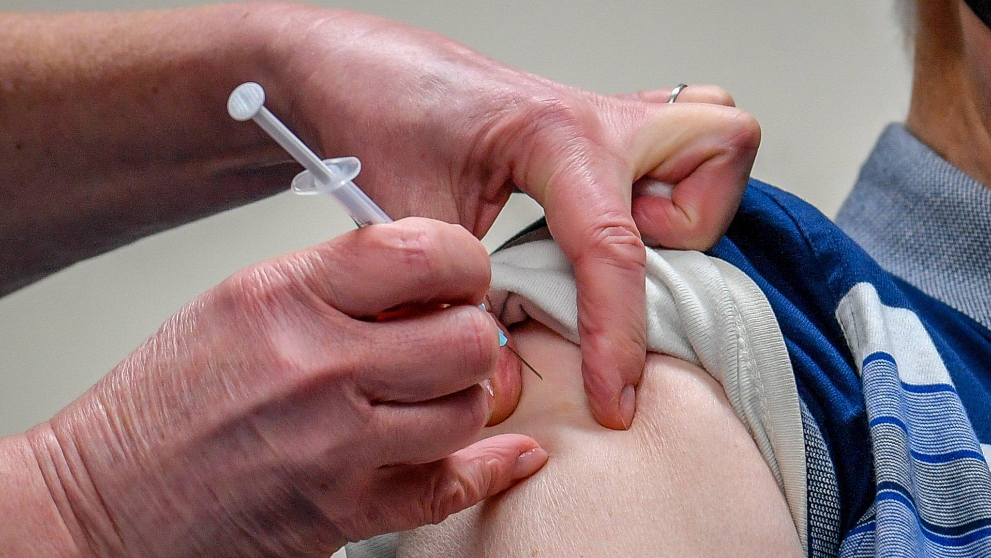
Can you estimate how long the syringe located at (316, 168) is? -> approx. 118 mm
